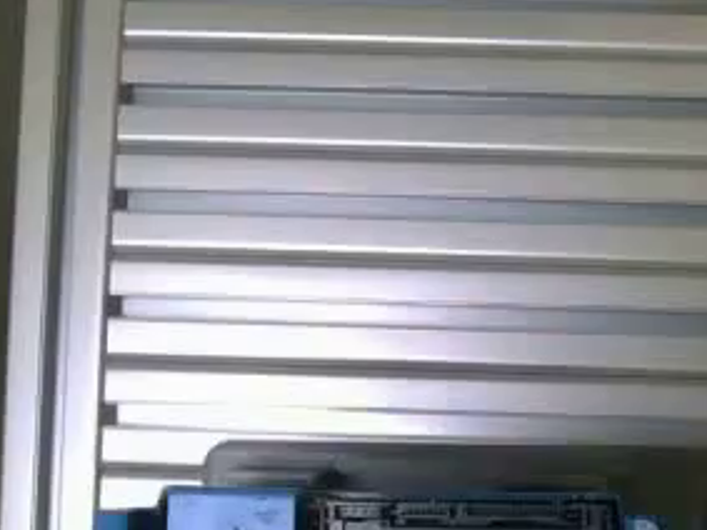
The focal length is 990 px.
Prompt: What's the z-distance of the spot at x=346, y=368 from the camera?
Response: Around 36.2 cm.

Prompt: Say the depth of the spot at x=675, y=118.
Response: Maybe 36.5 cm.

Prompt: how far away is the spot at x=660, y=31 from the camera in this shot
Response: Maybe 37.2 cm.

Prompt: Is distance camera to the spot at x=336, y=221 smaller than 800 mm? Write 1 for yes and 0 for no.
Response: 1

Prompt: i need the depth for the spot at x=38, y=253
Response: Around 37.9 cm.

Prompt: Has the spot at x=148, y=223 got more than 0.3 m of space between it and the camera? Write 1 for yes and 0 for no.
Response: 1

